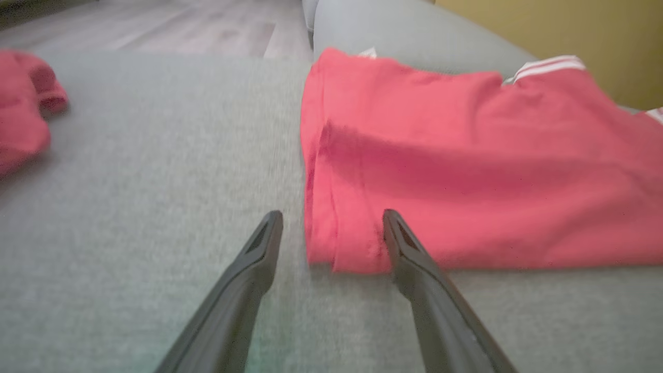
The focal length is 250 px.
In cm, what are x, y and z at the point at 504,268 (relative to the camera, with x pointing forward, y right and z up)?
(11.9, 8.2, -3.4)

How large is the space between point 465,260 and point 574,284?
5.5 cm

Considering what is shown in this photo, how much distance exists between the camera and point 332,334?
0.09 meters

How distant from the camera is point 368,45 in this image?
508 millimetres

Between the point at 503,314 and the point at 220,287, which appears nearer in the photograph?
the point at 220,287

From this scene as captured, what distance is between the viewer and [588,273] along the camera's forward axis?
0.12 metres

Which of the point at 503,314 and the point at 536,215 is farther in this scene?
the point at 536,215

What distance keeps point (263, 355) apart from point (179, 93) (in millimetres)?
199

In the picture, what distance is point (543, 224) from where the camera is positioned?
128 mm

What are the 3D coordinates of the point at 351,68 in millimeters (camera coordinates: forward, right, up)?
(245, 19, 126)

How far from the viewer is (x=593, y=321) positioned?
104 millimetres

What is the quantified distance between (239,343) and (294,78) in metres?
0.23

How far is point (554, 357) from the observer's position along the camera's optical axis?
0.308 ft

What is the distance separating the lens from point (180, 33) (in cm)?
150.0

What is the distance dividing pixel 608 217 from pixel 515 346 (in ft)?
0.35

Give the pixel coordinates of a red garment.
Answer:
[21,114]

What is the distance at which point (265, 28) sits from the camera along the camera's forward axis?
70.88 inches

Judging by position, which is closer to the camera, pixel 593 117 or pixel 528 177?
pixel 528 177
